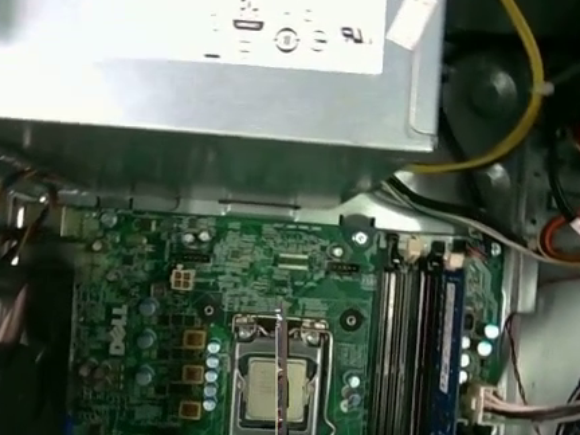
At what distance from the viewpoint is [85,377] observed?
0.868 ft

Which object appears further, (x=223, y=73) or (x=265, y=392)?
(x=265, y=392)

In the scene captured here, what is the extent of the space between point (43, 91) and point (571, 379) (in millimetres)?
311

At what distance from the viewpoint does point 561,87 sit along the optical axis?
0.29m

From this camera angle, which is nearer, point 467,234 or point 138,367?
point 138,367

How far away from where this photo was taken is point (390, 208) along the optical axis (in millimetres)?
298

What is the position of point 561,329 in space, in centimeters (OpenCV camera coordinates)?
(15.5, 6.5, 31.0)

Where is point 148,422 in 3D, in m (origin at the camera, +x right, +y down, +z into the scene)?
(-0.074, 0.107, 0.266)

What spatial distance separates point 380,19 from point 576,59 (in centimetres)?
21.5

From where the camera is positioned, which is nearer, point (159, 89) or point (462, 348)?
point (159, 89)

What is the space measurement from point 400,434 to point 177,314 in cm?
13.3

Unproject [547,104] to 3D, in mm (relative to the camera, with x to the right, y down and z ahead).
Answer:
(139, -61, 304)

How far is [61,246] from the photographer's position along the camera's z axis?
9.67 inches

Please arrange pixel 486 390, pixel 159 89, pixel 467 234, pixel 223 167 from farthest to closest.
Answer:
pixel 467 234 > pixel 486 390 > pixel 223 167 > pixel 159 89

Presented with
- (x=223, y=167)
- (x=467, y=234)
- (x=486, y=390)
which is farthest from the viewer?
(x=467, y=234)

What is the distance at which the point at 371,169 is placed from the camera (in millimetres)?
174

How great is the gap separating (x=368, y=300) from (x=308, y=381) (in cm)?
5.4

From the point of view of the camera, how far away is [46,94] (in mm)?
137

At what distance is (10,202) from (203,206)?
0.323 ft

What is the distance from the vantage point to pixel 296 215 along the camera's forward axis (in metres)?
0.29

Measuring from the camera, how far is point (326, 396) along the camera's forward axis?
272 millimetres

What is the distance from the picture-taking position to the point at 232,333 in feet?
0.90

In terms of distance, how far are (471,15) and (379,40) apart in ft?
0.52
